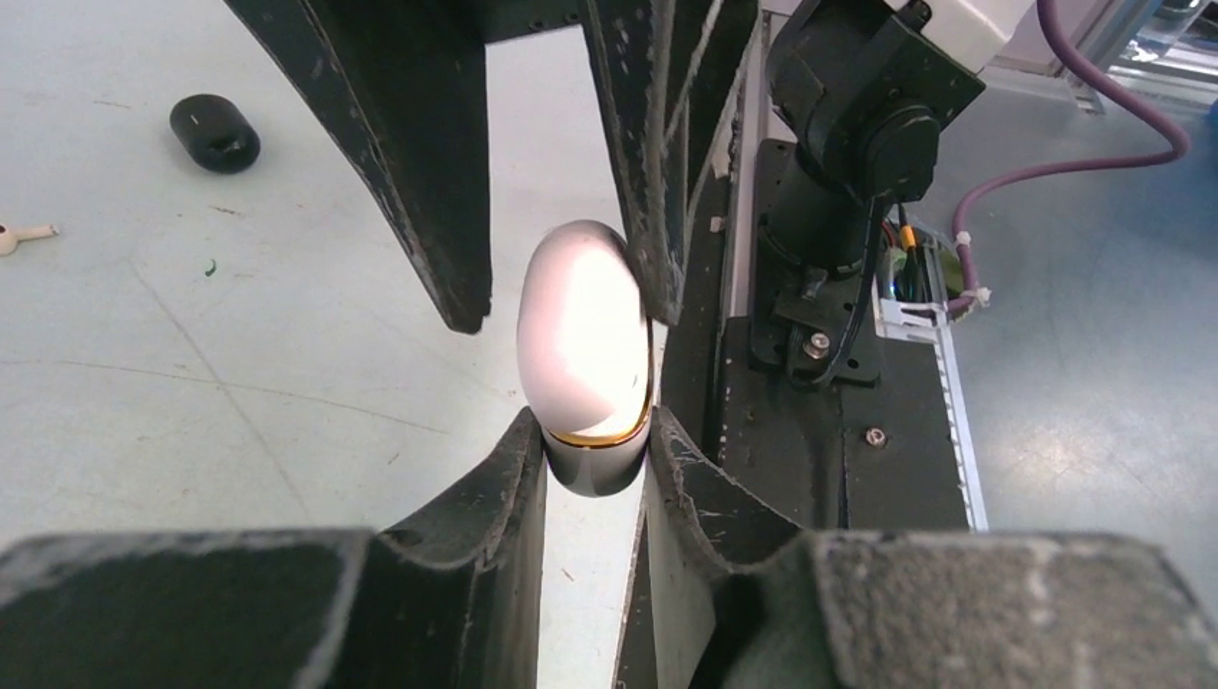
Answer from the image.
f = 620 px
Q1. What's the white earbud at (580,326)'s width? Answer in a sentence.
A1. It measures about 25 millimeters.

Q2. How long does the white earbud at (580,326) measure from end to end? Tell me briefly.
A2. around 55 millimeters

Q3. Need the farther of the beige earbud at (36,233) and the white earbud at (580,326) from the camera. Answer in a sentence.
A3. I'd go with the beige earbud.

